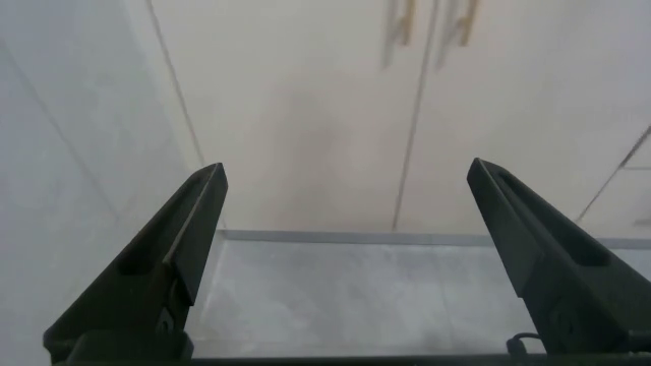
Has pixel x=447, y=281 got more than 140 centimeters of space between it and the camera? Answer yes or no. no
Could you estimate how far the double cabinet doors at x=306, y=92 is from the camera? 52.3 centimeters
How far are pixel x=452, y=114 and the double cabinet doors at x=306, y=92 from each other? 24.3 centimeters
What's the difference between how far pixel x=279, y=292 is and how far pixel x=506, y=49 is from the camera? 31.9 centimeters
